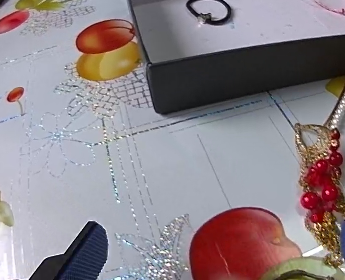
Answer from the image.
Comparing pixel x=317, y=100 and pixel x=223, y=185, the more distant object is pixel x=317, y=100.
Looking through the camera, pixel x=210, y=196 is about sixteen centimetres away.
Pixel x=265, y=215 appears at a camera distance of fifteen centimetres.
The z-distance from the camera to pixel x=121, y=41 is twenty-six centimetres.
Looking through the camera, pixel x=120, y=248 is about fifteen centimetres away.
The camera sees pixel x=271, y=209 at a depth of fifteen centimetres.
